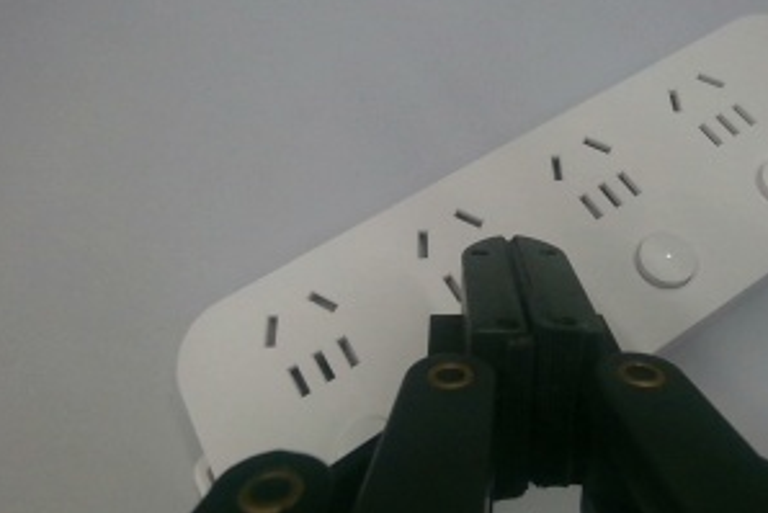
Query: Rejecting the object shown lower in the frame, which of the power strip or the round button near column 666, row 259 would be chosen?
Result: the power strip
Query: To set a sponge in the same half of the image as the power strip, should the robot put it in the left or right half?
Result: right
Query: Panning which way, left or right, would carry the power strip out of view before it ever reaches the centre?
Result: left
